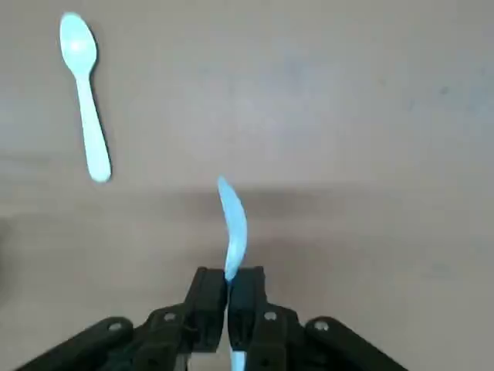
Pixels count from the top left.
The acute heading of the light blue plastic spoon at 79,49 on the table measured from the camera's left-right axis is 86°.
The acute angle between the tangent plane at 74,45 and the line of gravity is 87°.
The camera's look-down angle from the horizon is 83°.
